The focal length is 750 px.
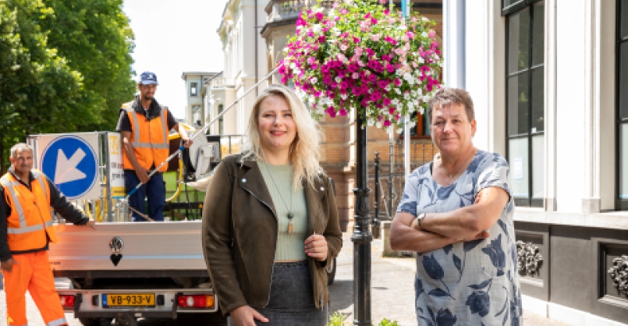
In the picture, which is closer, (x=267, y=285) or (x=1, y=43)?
(x=267, y=285)

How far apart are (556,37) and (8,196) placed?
611 centimetres

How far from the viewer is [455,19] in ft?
37.1

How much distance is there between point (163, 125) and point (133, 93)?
129ft

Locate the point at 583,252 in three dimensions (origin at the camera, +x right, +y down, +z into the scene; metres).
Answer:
(2.81, 0.93, 7.89)

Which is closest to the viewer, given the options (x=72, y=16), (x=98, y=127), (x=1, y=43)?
(x=1, y=43)

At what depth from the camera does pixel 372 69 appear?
659 cm

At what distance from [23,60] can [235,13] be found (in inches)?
1176

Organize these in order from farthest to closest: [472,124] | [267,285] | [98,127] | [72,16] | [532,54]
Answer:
[98,127]
[72,16]
[532,54]
[472,124]
[267,285]

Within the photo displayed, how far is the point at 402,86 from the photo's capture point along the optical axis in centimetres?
671

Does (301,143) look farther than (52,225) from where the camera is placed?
No

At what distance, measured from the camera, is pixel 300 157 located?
3.22m

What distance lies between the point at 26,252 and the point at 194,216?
2694mm

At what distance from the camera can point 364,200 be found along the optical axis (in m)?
7.40

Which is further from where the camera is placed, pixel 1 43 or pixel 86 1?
pixel 86 1

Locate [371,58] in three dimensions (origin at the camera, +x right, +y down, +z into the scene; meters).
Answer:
(0.50, -0.91, 6.54)

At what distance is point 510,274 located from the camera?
3386 mm

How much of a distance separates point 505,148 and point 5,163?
41.0 m

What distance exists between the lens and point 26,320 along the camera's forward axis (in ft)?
23.5

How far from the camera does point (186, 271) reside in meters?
7.16

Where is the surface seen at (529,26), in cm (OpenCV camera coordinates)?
(269, -171, 945)

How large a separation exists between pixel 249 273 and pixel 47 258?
4948mm

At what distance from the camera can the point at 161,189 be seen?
7.84 m
